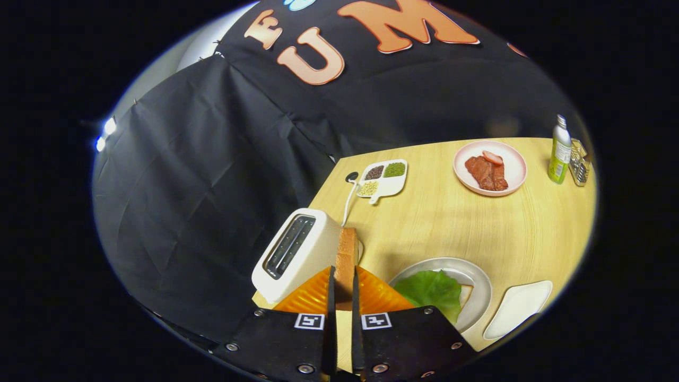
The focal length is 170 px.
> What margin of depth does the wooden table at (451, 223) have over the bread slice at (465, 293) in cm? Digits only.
12.8
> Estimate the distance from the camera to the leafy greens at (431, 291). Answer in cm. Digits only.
22.2
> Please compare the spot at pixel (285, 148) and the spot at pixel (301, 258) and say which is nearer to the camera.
spot at pixel (301, 258)
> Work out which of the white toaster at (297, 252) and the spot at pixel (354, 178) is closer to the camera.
white toaster at (297, 252)
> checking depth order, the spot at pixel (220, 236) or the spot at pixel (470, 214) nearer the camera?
spot at pixel (470, 214)
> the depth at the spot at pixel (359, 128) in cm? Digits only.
80.0
